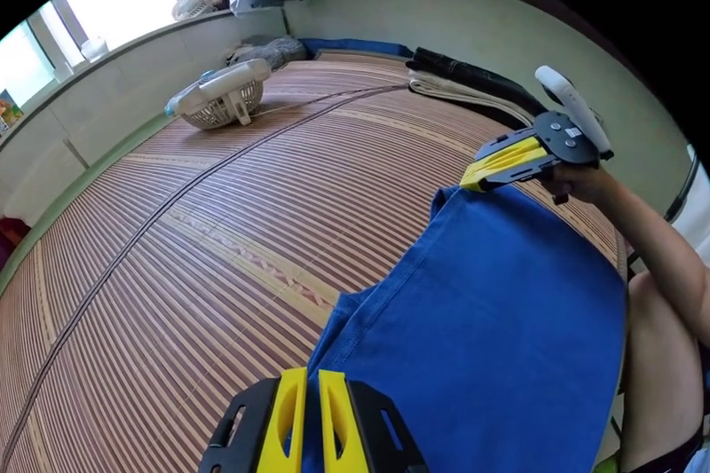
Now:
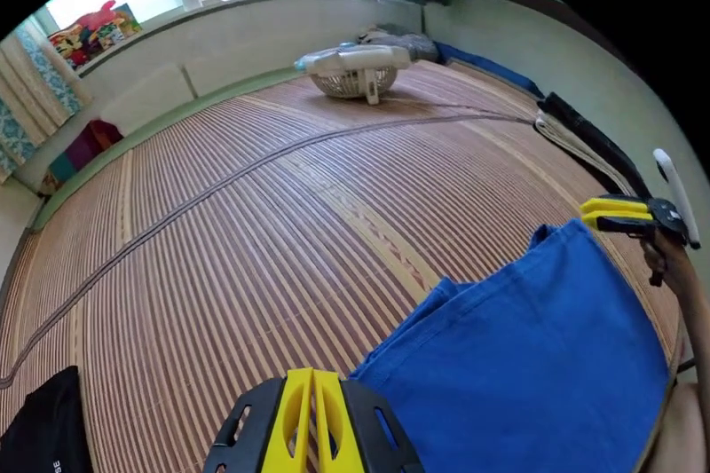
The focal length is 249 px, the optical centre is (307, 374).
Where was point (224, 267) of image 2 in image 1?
[136, 346]
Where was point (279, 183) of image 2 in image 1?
[165, 243]
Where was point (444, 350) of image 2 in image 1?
[351, 363]
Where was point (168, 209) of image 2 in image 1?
[79, 299]
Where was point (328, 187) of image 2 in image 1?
[208, 232]
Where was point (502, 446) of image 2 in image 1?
[446, 434]
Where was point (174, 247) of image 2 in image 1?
[91, 336]
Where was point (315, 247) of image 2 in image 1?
[207, 300]
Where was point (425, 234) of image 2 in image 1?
[309, 246]
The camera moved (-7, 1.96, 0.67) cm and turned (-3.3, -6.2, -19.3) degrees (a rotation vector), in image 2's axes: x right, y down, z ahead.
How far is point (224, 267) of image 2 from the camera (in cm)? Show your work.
In image 1: (136, 346)
Lens distortion: too large to triangulate
Depth: about 33.8 cm
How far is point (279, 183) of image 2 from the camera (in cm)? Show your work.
In image 1: (165, 243)
Lens distortion: too large to triangulate
Depth: about 37.4 cm
